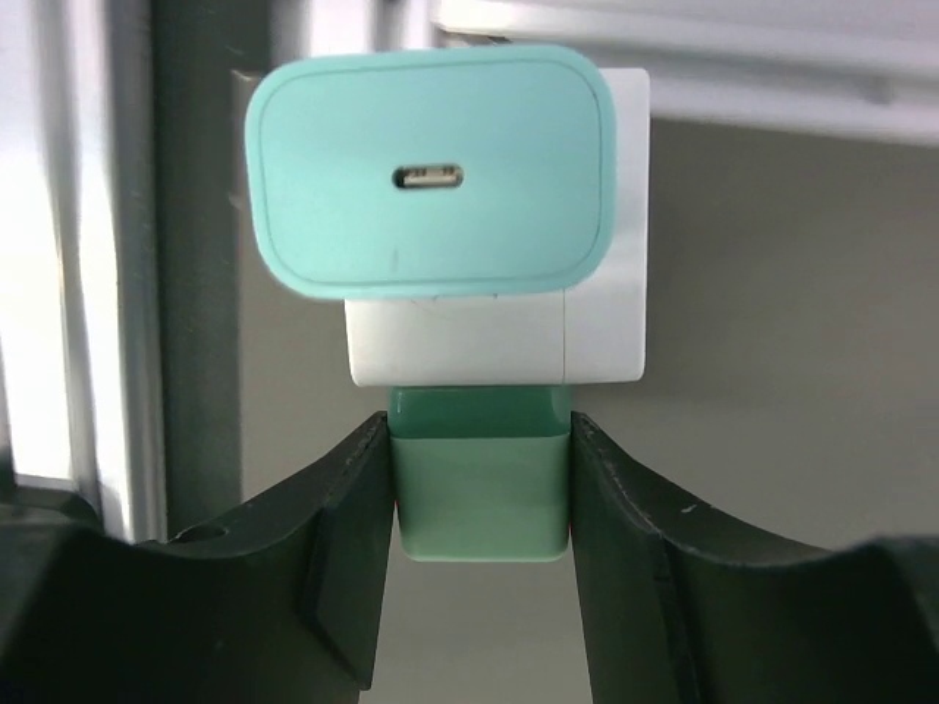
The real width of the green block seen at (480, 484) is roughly 38mm.
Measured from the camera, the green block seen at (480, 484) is 125mm away.
